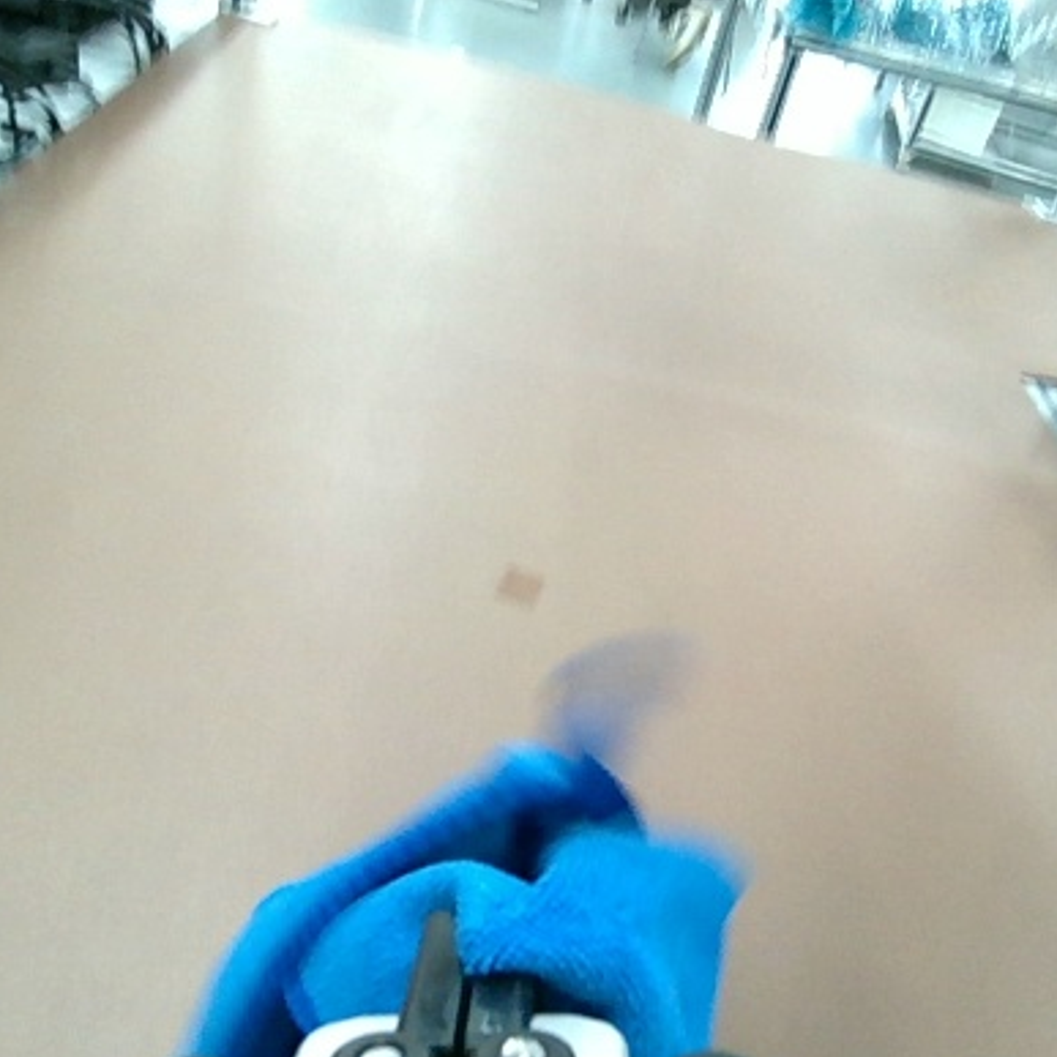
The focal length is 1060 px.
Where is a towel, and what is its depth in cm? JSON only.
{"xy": [558, 889], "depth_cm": 14.9}
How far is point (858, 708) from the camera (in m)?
0.60
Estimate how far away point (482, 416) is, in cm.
75.5
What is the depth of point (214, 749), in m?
0.48
